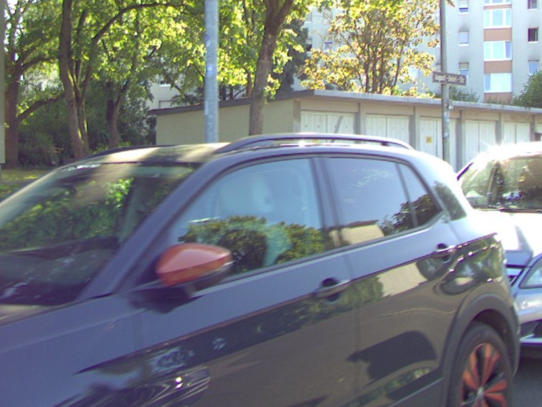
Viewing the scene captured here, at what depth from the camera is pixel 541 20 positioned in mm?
56780

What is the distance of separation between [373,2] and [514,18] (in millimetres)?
48444

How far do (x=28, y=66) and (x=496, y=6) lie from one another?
1590 inches

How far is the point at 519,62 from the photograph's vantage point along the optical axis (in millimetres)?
57363

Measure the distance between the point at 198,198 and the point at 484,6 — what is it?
5934 cm

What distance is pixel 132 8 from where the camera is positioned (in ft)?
55.3

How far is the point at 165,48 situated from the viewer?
28449 mm

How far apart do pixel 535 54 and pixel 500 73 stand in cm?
608

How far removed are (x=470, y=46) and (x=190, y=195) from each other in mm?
58807

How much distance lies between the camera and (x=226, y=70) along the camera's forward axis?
26796mm

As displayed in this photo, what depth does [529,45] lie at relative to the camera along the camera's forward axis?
57.1m

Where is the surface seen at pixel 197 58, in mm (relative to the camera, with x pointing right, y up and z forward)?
(-2758, 5137, 23944)

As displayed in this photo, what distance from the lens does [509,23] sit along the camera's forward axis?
57.4 metres

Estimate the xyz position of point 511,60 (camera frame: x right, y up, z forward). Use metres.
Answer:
(19.86, 11.61, 57.66)

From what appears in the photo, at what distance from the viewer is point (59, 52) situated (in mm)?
16373

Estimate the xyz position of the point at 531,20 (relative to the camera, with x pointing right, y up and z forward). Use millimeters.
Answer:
(21366, 14713, 56954)

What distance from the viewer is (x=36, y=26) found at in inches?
864
